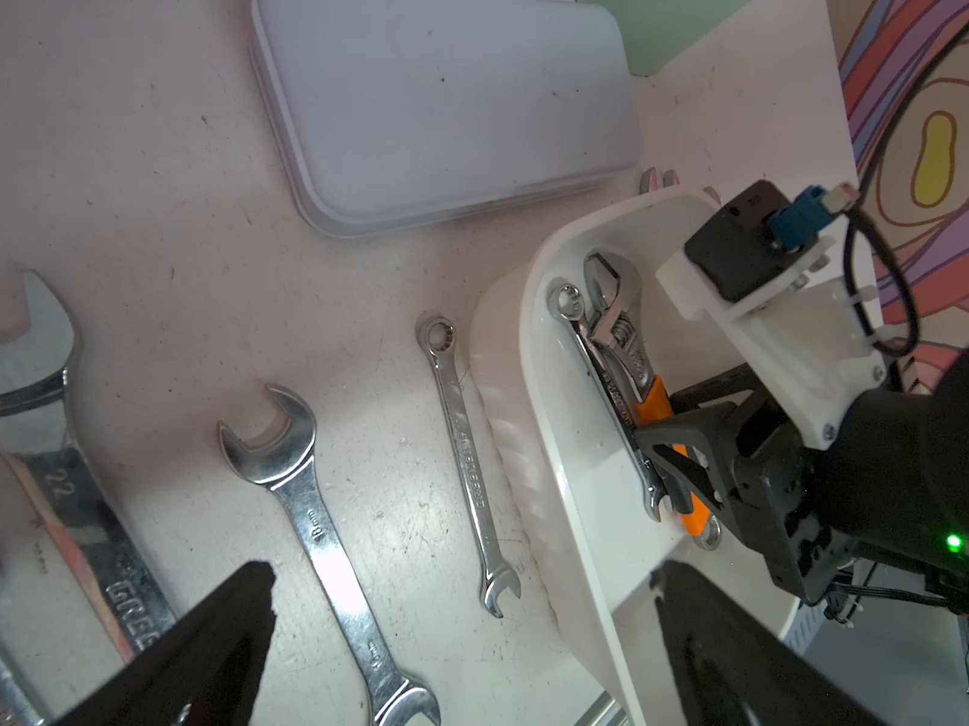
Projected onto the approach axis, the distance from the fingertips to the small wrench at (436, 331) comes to five inches.
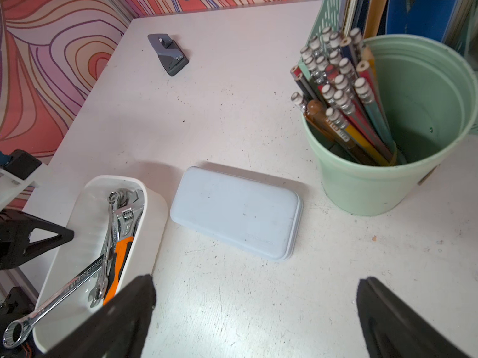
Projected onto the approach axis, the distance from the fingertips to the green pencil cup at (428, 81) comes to five inches.
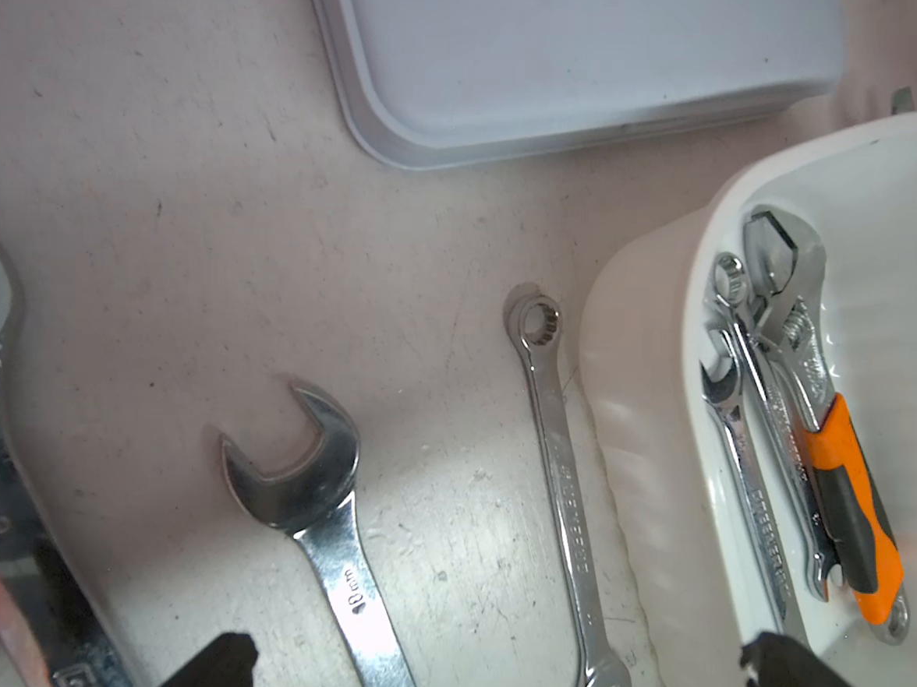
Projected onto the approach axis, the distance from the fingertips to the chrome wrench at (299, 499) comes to two inches.
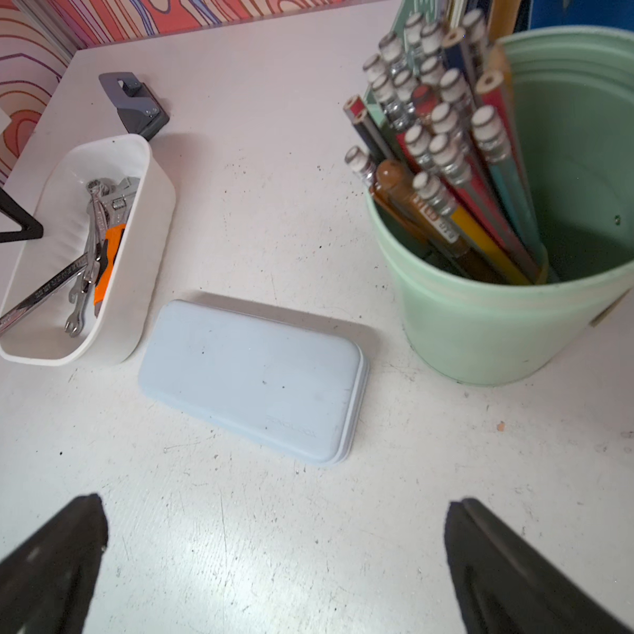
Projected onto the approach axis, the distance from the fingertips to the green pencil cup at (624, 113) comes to four inches.
